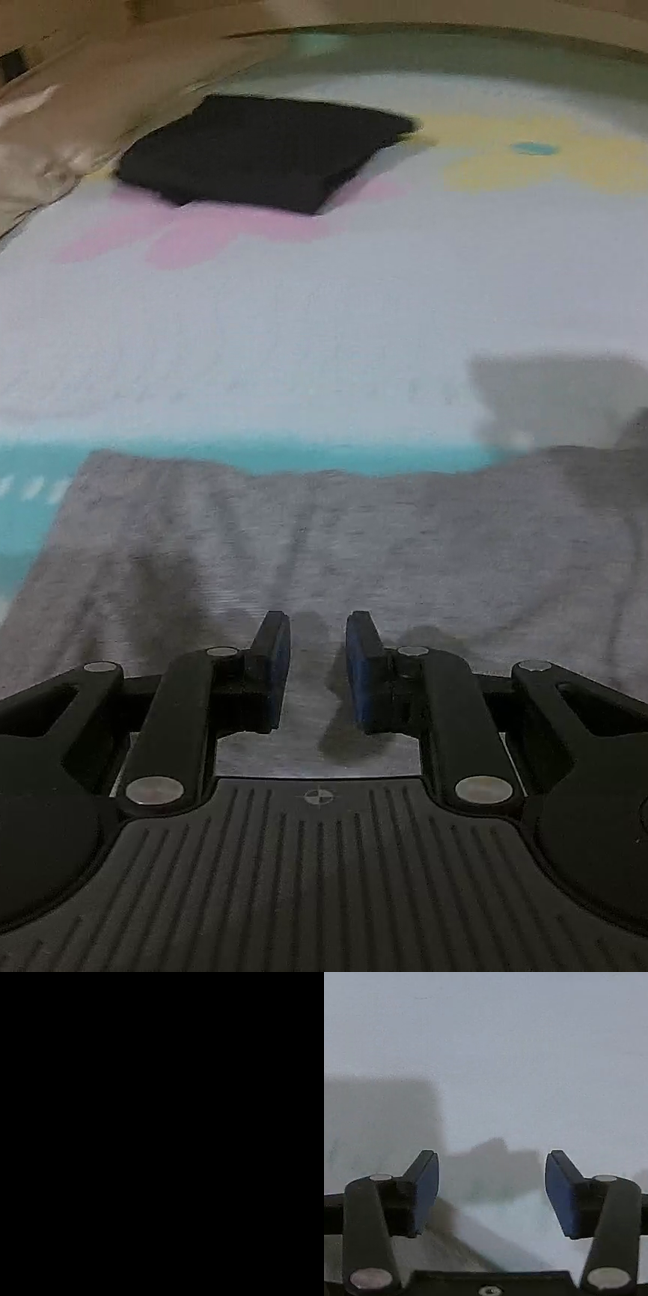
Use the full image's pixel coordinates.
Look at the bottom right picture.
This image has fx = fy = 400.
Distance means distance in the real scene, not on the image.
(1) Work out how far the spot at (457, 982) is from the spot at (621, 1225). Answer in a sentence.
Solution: They're about 26 centimeters apart.
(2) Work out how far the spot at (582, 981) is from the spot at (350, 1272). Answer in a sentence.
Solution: They're about 27 centimeters apart.
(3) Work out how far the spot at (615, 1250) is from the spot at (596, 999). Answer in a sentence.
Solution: They're about 24 centimeters apart.
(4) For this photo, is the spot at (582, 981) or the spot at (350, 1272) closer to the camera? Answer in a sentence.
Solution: The spot at (350, 1272) is closer to the camera.
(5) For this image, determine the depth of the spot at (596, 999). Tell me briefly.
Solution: About 27 centimeters from the camera.
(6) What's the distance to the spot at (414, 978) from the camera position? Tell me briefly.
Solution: About 30 centimeters.
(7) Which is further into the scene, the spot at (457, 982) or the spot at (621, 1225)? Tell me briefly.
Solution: The spot at (457, 982), by depth.
